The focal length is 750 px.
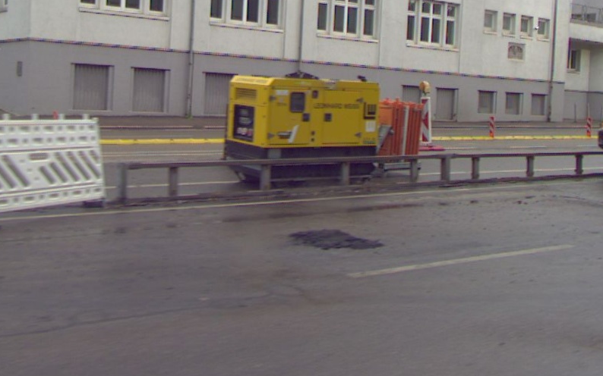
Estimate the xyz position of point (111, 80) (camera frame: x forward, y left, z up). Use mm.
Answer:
(27223, 7113, 3830)

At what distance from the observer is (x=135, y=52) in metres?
27.8

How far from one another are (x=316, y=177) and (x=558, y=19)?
37.3m

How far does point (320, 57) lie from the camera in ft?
111

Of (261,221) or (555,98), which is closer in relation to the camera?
(261,221)

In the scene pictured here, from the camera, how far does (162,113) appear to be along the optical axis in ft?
91.8

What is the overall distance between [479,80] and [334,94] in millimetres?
31027

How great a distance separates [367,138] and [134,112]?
1709 cm

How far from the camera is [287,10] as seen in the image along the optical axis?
32.2 meters

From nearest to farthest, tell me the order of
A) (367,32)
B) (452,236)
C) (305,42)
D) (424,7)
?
1. (452,236)
2. (305,42)
3. (367,32)
4. (424,7)

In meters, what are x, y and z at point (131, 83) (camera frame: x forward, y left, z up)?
(28.04, 6.56, 3.81)

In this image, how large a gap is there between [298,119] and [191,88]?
755 inches

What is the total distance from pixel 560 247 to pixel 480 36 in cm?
3454

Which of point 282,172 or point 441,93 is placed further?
point 441,93

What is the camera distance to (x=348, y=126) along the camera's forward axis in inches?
466

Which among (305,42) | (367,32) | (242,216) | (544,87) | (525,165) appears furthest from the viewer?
(544,87)

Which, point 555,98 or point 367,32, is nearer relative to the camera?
point 367,32

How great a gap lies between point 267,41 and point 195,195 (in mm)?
22752

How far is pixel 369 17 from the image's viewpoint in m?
35.7

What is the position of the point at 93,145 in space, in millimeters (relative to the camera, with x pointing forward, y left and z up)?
(8994, 2557, 484)

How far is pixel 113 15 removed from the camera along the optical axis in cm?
2690

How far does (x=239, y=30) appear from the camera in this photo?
30.7m

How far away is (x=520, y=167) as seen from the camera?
1457 centimetres
